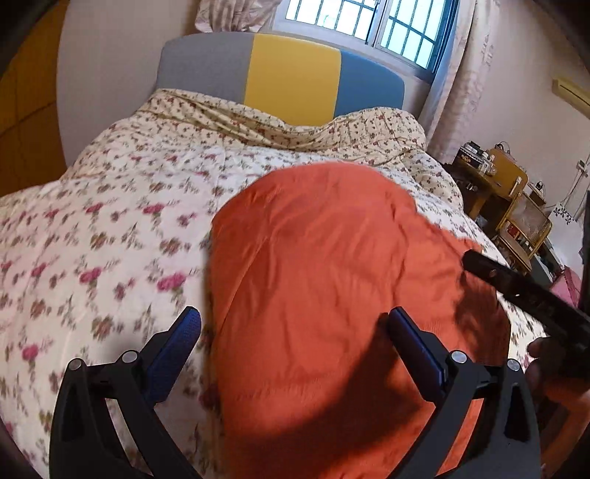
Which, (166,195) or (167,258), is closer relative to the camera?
(167,258)

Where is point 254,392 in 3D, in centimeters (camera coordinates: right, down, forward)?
(-2.0, 7.2, 9.4)

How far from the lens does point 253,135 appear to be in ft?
2.57

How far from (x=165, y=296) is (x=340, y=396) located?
6.75 inches

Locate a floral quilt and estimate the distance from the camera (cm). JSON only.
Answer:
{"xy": [110, 228], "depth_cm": 20.9}

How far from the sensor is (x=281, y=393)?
91 mm

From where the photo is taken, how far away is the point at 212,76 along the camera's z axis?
0.66 m

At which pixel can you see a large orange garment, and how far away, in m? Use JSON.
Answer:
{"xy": [332, 279], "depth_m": 0.123}

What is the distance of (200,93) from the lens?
0.67 m

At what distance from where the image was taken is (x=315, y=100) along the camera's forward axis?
2.619 feet

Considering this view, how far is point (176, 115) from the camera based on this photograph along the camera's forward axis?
0.68 m

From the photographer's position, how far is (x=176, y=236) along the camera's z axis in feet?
0.77

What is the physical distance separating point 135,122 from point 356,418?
84.9 cm

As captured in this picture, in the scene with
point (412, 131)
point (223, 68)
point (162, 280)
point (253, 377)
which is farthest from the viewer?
point (412, 131)

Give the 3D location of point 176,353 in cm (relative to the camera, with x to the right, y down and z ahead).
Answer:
(-5.0, 4.6, 7.9)

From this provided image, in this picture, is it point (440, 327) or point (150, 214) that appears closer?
point (440, 327)

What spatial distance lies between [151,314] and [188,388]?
2.92 inches

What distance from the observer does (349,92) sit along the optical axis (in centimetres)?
81.5

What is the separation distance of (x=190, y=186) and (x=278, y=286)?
246mm
